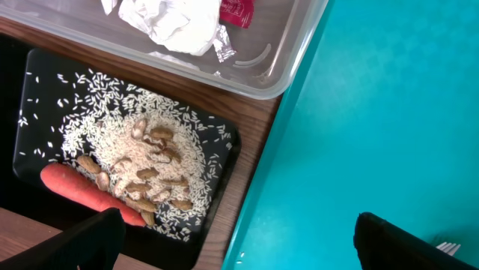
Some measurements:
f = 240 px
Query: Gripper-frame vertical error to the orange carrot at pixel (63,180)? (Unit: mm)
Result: 96 mm down
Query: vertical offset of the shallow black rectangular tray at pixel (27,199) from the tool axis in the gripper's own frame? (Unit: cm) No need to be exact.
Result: 13 cm down
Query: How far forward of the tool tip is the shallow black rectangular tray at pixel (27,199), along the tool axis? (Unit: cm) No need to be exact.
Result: 16 cm
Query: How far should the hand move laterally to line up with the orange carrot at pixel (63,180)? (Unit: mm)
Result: 204 mm to the left
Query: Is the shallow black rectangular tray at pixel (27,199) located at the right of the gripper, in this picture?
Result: No
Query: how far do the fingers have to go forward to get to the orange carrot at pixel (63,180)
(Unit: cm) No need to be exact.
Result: 16 cm
